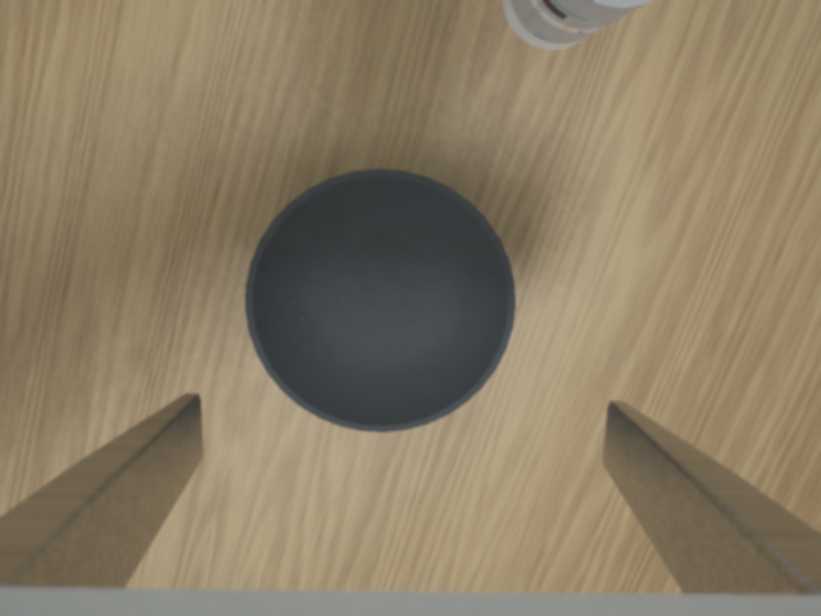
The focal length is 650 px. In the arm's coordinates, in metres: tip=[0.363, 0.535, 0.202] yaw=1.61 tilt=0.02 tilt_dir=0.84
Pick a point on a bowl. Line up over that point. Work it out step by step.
Bowl: at (380, 300)
Going straight down, the gripper lands at: (395, 298)
Offset right in the image ≈ -0.007 m
Offset up in the image ≈ -0.002 m
Image right, in the arm's axes = (cos(yaw), sin(yaw)) = (cos(1.61), sin(1.61)) = (-0.039, 0.999)
Image up, in the arm's axes = (-sin(yaw), cos(yaw)) = (-0.999, -0.039)
Move = offset right * image right + offset up * image up = -0.007 * (-0.039, 0.999) + (-0.002) * (-0.999, -0.039) = (0.002, -0.007) m
New position = tip + move = (0.363, 0.535) + (0.002, -0.007) = (0.365, 0.528) m
Distance to move = sqrt(0.002^2 + (-0.007)^2) = 0.007 m
Lined up already (within 0.02 m)? 0.007 < 0.02, so yes
